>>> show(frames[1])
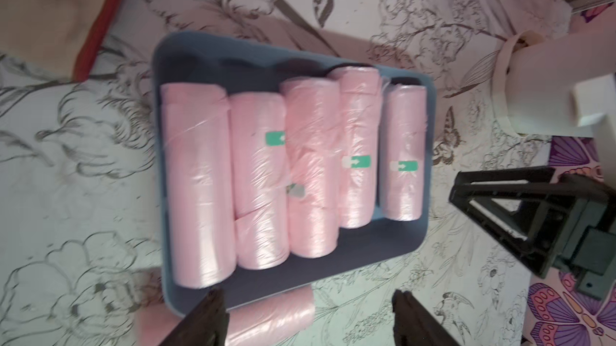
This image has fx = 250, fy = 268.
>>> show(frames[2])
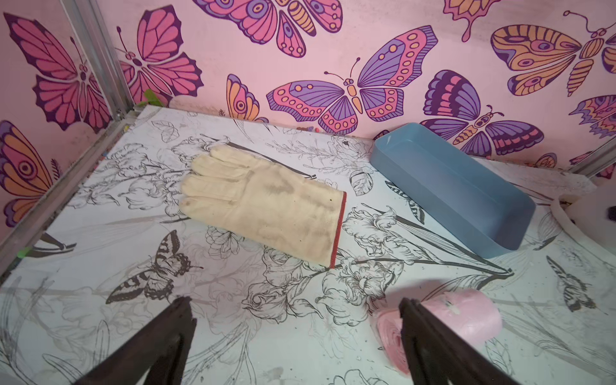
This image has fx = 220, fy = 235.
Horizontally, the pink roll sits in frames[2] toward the right.
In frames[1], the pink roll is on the left.
